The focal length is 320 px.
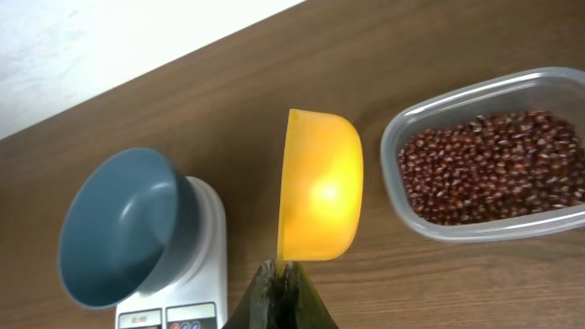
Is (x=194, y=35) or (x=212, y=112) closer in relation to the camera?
(x=212, y=112)

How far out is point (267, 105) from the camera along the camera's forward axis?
441 millimetres

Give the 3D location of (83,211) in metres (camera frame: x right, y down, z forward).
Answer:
(-0.248, 0.056, 0.367)

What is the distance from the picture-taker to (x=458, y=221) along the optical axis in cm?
25.4

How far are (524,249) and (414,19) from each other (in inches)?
11.41

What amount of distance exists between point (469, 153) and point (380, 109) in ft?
0.412

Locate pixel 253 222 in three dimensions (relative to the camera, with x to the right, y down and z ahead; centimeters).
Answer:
(-4.6, 6.9, 37.8)

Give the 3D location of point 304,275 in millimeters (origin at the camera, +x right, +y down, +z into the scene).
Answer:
(3, 28, 81)

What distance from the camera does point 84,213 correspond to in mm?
368

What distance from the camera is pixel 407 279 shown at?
0.958ft

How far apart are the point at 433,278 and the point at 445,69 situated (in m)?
0.226

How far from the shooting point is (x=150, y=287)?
11.58 inches

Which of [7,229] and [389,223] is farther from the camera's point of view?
[7,229]

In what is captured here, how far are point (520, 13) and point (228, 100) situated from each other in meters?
0.377

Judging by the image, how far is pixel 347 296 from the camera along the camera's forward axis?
1.005ft

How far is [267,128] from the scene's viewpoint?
1.395ft

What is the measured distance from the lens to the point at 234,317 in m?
0.061

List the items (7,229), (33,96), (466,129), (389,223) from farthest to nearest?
(33,96), (7,229), (389,223), (466,129)

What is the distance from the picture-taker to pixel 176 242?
0.967ft

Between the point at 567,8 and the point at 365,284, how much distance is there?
352mm

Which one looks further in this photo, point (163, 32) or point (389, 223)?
point (163, 32)

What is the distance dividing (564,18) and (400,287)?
0.320m

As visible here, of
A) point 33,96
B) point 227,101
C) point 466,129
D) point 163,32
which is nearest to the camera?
point 466,129
